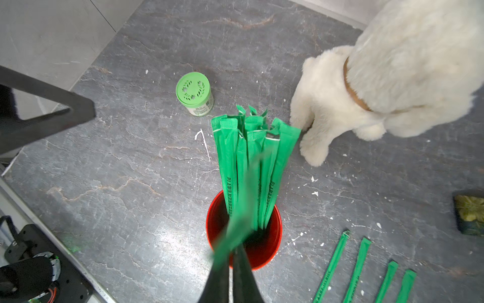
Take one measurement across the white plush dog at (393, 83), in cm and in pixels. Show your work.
Physical span ~ 12.2 cm
Opposite edges: (374, 19), (410, 136)
Span in pixels = sqrt((410 - 374)**2 + (136 - 19)**2) = 122 px
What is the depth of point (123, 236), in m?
0.330
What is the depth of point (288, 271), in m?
0.291
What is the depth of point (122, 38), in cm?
43.8
